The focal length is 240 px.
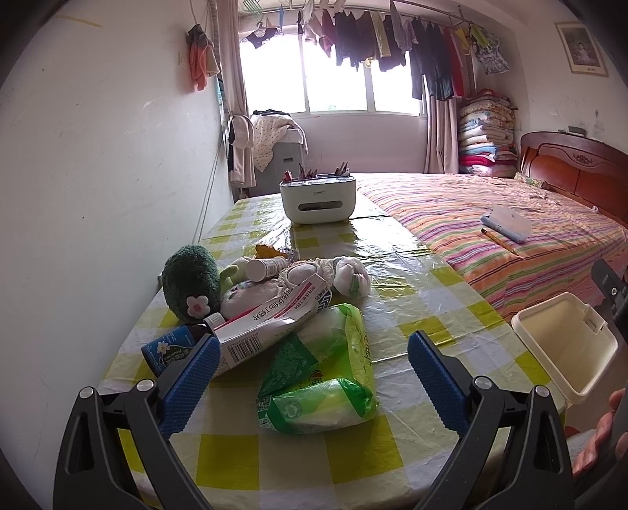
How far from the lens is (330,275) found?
312 millimetres

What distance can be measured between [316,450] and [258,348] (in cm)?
10.9

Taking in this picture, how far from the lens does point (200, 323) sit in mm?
272

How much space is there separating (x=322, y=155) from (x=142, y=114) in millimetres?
2285

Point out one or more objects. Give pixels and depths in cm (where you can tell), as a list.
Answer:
- white tissue holder (318,200): 60.2 cm
- blue bottle (169,347): 22.3 cm
- white bottle (267,268): 30.8 cm
- cream open bin (565,345)
- dark green plush toy (192,283): 28.3 cm

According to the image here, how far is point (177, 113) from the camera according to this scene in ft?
2.638

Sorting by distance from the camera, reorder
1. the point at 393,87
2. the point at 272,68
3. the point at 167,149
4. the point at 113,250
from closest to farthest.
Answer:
the point at 113,250
the point at 167,149
the point at 272,68
the point at 393,87

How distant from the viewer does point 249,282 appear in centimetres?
31.2

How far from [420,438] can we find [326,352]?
0.126 m

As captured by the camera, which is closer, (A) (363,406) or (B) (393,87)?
(A) (363,406)

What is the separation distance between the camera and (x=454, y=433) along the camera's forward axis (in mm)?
145

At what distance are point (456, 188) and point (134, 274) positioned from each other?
141.7 centimetres

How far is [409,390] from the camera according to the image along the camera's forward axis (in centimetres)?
19.8

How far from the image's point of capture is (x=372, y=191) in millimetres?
1045

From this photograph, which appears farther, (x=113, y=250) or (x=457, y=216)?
(x=457, y=216)

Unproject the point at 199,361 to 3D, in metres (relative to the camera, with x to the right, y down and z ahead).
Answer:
(-0.048, 0.040, 0.089)

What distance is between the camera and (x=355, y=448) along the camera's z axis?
154 mm

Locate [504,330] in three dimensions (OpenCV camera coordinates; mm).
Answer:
(252, 84, 237)
